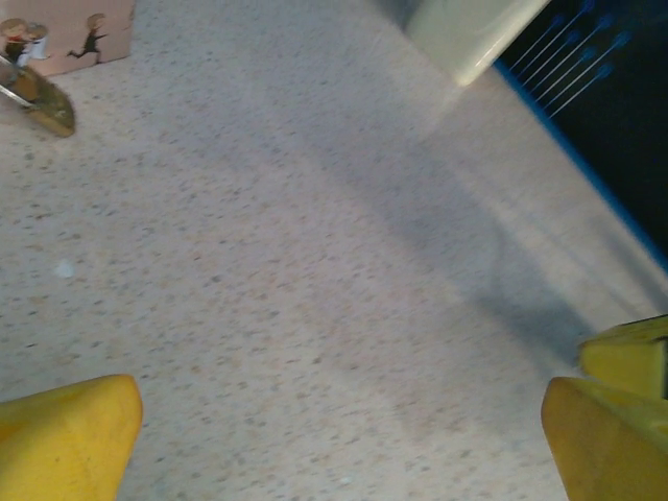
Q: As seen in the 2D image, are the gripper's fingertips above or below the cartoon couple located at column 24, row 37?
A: Below.
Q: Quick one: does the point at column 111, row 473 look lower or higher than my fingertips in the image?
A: Lower.
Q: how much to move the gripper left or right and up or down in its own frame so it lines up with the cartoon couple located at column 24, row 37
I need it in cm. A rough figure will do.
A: 17 centimetres left and 8 centimetres up.
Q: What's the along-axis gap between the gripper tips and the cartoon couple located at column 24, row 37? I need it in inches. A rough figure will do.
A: Approximately 7 inches.
